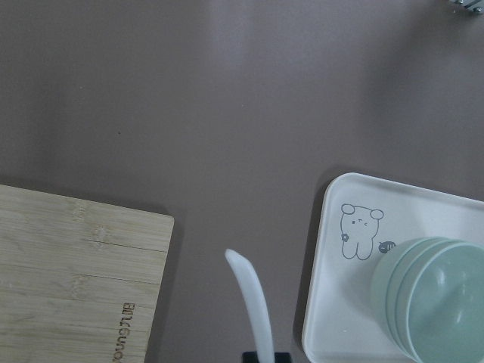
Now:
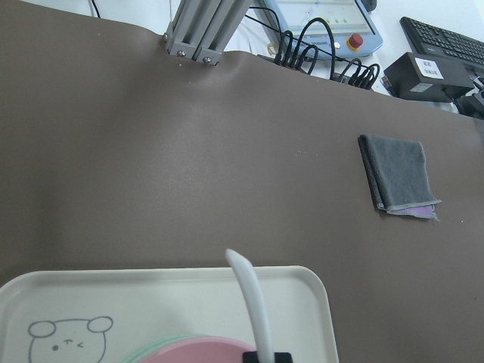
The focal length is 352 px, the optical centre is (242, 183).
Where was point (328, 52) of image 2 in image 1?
out of view
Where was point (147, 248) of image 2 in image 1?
[408, 169]
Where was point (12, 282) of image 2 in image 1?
[340, 176]
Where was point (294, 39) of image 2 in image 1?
out of view
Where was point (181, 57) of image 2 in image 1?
[456, 4]
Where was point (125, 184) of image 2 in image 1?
[401, 117]
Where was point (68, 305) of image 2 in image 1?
[362, 197]
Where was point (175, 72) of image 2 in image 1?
[448, 18]
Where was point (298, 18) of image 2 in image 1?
out of view
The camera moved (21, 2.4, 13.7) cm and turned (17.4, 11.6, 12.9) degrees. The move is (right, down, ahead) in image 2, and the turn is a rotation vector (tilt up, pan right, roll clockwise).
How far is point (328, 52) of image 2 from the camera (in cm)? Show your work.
Match in image 1: out of view, so can't triangulate
Depth by eye ≈ 64.2 cm
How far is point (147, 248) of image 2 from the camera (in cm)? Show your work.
Match in image 1: (408, 169)
Lens distortion: small
Corrected for the turn = (408, 169) rotated by (-17.4, -11.6, -12.9) degrees = (335, 247)
Shift in x = 335 - 147 = 188 px
Pixels from centre = 335 - 242 = 93 px
Depth = (focal length × move right - pixels from centre × move ahead) / shift = (352 × 21 - 93 × 13.7) / 188 = (7392 - 1274.1) / 188 = 6117.9 / 188 = 32.5 cm
